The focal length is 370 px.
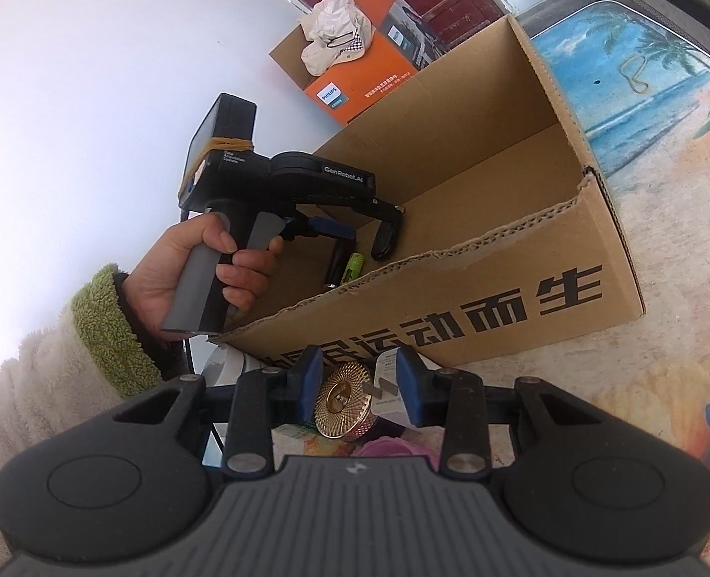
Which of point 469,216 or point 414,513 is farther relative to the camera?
point 469,216

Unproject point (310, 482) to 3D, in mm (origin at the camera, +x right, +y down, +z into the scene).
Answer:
(-7, 31, 54)

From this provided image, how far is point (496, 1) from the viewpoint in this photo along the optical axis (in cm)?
136.2

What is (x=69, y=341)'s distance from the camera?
8.93 inches

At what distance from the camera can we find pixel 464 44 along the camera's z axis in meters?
0.25

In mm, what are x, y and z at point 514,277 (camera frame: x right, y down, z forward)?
(67, -4, 148)

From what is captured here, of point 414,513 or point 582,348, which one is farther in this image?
point 582,348

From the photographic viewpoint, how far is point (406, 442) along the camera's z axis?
221 mm

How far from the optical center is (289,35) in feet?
4.16

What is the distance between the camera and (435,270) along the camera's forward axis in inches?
6.06

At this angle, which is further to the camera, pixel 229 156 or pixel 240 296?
pixel 240 296

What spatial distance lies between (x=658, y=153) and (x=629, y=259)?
14.0cm

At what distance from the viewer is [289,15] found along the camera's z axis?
154.0 centimetres

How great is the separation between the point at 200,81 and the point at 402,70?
720mm

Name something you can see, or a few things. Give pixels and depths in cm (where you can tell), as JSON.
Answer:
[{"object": "beach-print tabletop", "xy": [650, 87], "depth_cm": 20.6}, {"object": "open cardboard box", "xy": [501, 311], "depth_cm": 17.4}, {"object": "green battery", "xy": [354, 266]}, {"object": "white cap", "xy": [337, 32], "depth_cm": 113.4}, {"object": "orange carton", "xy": [366, 77], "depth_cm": 118.0}, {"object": "white plug", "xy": [386, 376]}]

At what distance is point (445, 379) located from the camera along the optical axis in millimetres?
96

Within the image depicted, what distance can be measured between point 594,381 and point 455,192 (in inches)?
9.35

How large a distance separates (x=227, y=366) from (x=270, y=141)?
3.833 ft
